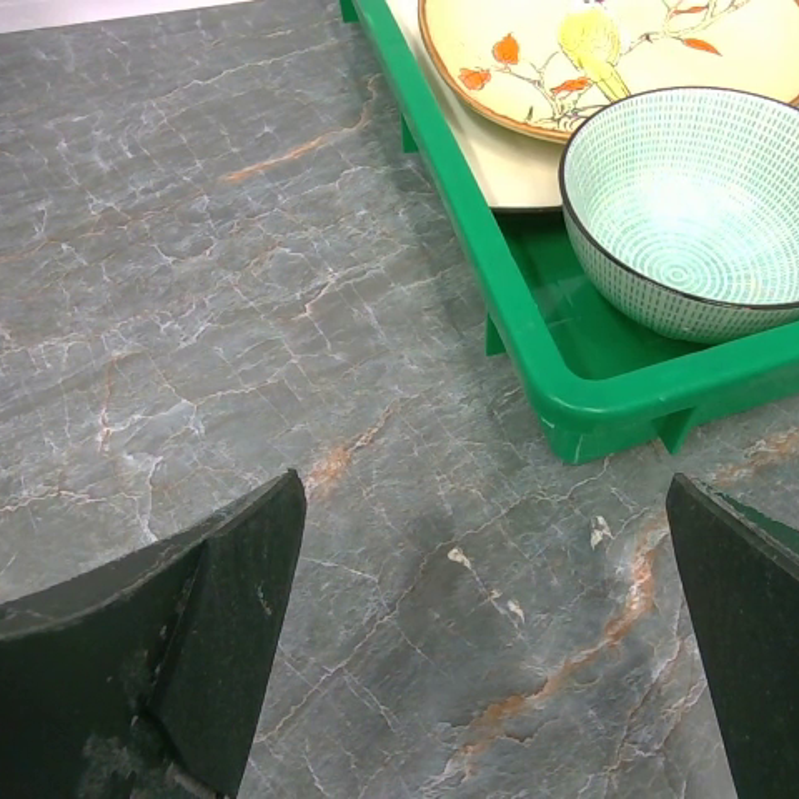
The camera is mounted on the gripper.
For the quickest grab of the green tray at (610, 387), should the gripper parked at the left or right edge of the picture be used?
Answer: right
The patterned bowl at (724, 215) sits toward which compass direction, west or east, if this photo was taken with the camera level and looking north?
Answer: east
